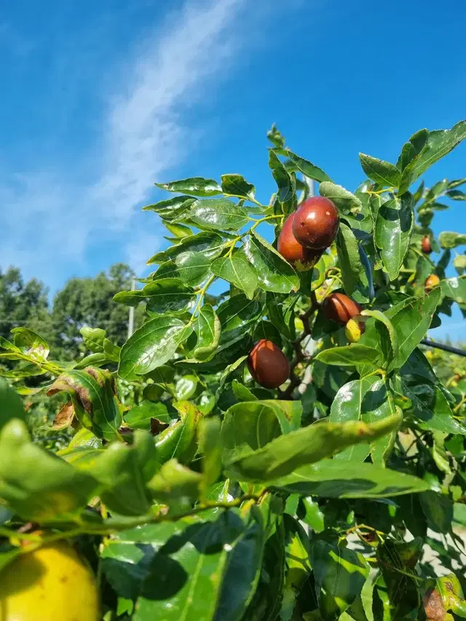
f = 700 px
how long is the green leaf at <301, 448> actually, not in the image
Give it in metres. Tell me briefly.
About 0.063 meters, I think.
Measure how far the green leaf at <301, 448> and the jujube fruit at <295, 247> are from each other. Give it in metres. Tell me briefly.
About 0.226 meters apart.
Which is closer to the camera if you compare the jujube fruit at <295, 247> and the green leaf at <301, 448>? Tell me briefly.
the green leaf
